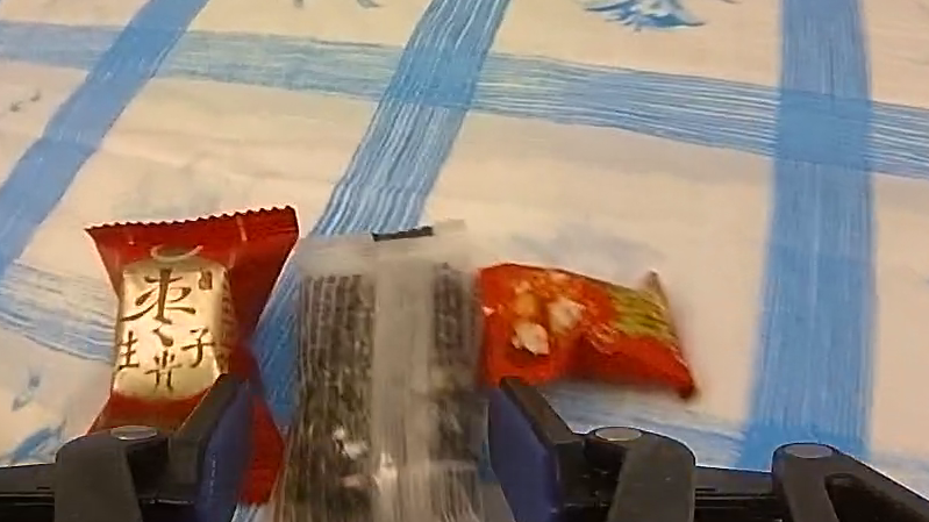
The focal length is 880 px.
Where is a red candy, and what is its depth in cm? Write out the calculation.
Location: (555, 326)
Opposite edges: (484, 323), (677, 335)
Size in the image = √((677 − 484)² + (335 − 323)²) = 193 px
Physical size ≈ 4.3 cm
Distance from the camera = focal length × physical size / size in the image = 880 × 4.3 / 193 = 19.6 cm
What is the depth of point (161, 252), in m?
0.199
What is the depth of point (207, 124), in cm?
28.0
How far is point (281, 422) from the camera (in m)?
0.190
